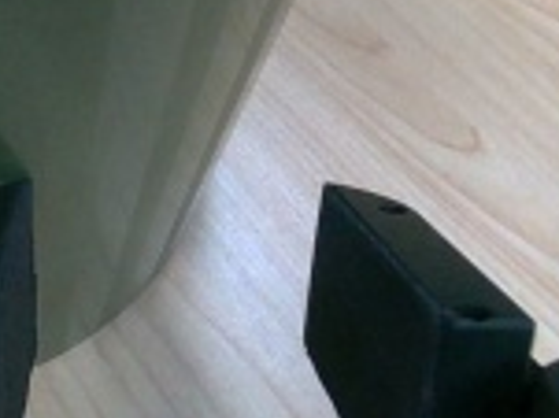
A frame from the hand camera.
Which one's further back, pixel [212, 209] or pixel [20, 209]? pixel [212, 209]
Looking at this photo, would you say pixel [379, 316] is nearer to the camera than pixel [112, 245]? yes
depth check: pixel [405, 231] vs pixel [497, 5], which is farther pixel [497, 5]
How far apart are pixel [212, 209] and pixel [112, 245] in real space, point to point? 6.1 cm
